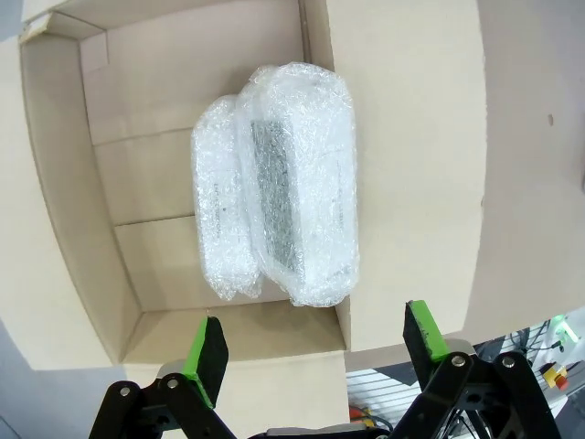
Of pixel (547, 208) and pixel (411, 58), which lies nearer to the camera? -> Pixel (411, 58)
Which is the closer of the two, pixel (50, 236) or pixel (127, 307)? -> Pixel (50, 236)
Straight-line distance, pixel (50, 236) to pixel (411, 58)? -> ~33.1 centimetres
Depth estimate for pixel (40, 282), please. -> ~25.4 centimetres
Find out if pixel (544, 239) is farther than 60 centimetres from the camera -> No
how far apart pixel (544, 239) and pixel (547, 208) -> ~5.1 centimetres
